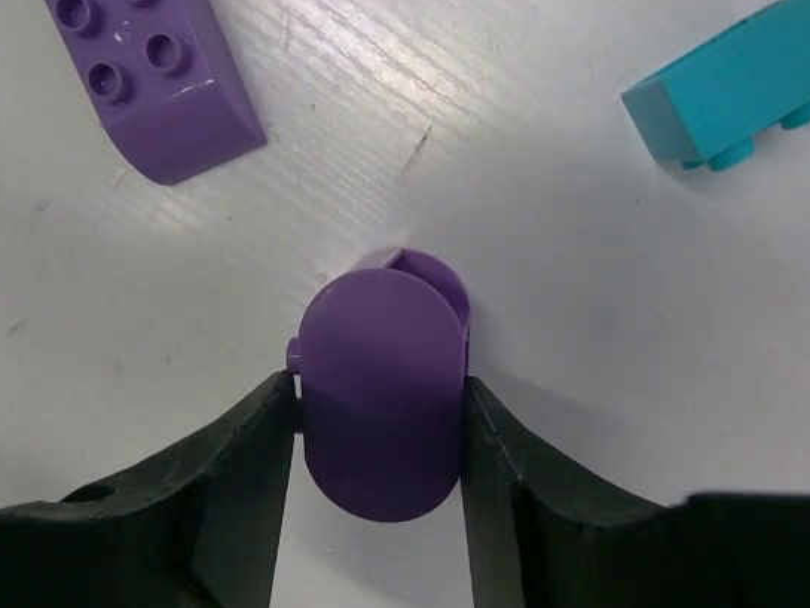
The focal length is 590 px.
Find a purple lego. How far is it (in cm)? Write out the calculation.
Location: (146, 46)
Endpoints: (84, 82), (218, 25)
Apparent size = sqrt((218 - 84)**2 + (82 - 25)**2) = 146 px
Real size ~ 3.4 cm
Depth = focal length * real size / apparent size = 590 * 3.4 / 146 = 13.7 cm
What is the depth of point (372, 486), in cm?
13.9
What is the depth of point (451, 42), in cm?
14.0
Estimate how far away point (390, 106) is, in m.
0.14
